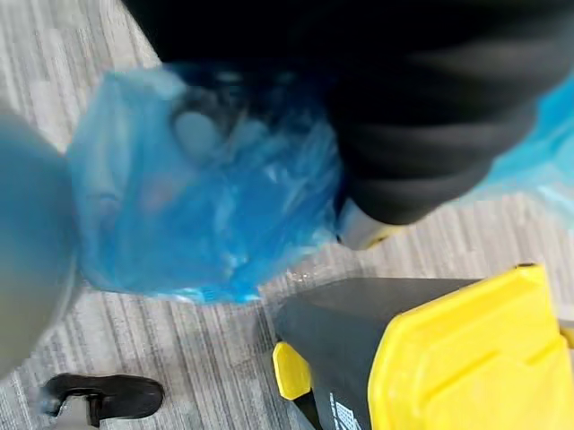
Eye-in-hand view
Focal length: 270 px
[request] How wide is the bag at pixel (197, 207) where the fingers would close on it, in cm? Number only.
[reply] 7.7
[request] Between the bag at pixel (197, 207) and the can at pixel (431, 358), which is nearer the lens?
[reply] bag
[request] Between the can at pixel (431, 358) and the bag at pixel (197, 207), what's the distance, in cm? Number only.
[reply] 28.5
